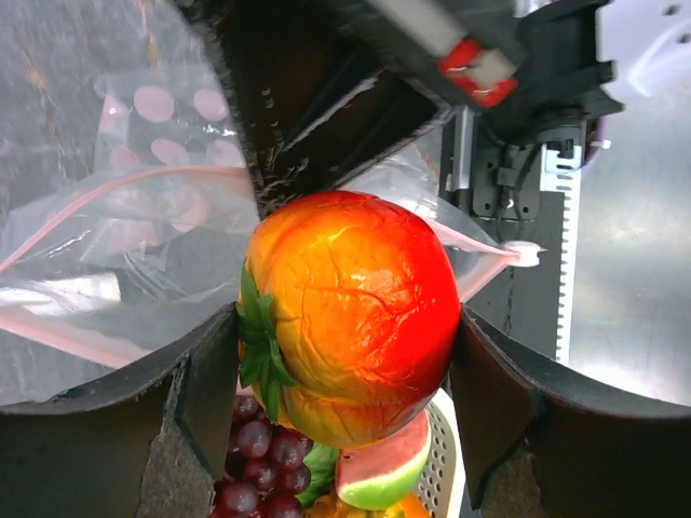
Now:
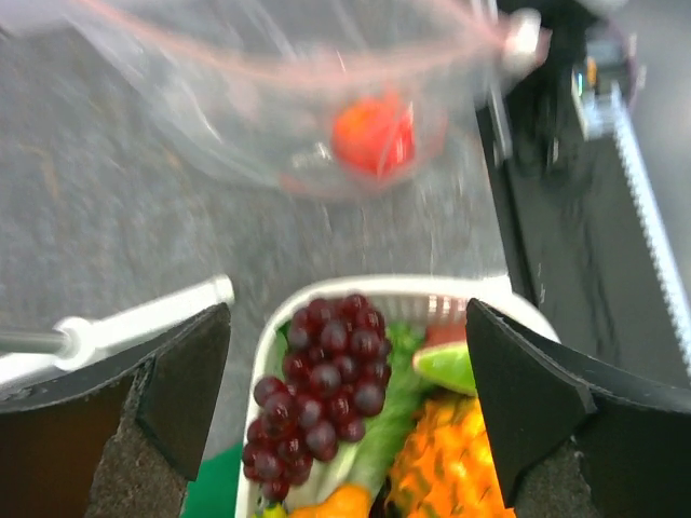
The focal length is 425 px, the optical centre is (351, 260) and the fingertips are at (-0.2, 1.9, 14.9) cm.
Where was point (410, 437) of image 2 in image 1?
out of view
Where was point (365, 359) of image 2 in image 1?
[285, 470]
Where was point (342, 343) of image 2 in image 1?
[264, 450]
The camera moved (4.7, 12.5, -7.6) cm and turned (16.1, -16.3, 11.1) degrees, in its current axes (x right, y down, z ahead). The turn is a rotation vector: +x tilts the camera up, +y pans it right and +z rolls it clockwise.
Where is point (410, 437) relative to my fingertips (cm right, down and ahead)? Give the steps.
In image 1: out of view, so can't triangulate
Depth by eye ≈ 28.4 cm
Right of the camera = (x − centre x) × depth / focal length = (410 − 351) × 28.4 / 425 = 3.9 cm
Down from the camera = (y − centre y) × depth / focal length = (437 − 260) × 28.4 / 425 = 11.8 cm
Offset = (right, down, depth) − fingertips = (3.9, 11.8, 28.4) − (-0.2, 1.9, 14.9) = (4.1, 9.9, 13.5) cm
Between the fingers? no
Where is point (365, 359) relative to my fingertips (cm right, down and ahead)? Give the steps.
In image 1: (285, 470)
Lens distortion: small
With the camera's turn undone = (285, 470) rotated by (-16.1, 16.3, -11.1) degrees = (471, 650)
Shift in y = 650 − 359 = 291 px
Pixels from centre = 650 − 260 = 390 px
Depth = (focal length × move down − pixels from centre × move ahead) / shift = (425 × 12.5 − 390 × (-7.6)) / 291 = (5312.5 − (-2964)) / 291 = 8276.5 / 291 = 28.4 cm
Right of the camera = (x − centre x) × depth / focal length = (365 − 351) × 28.4 / 425 = 0.9 cm
Down from the camera = (y − centre y) × depth / focal length = (359 − 260) × 28.4 / 425 = 6.6 cm
Offset = (right, down, depth) − fingertips = (0.9, 6.6, 28.4) − (-0.2, 1.9, 14.9) = (1.1, 4.7, 13.5) cm
Between the fingers? no
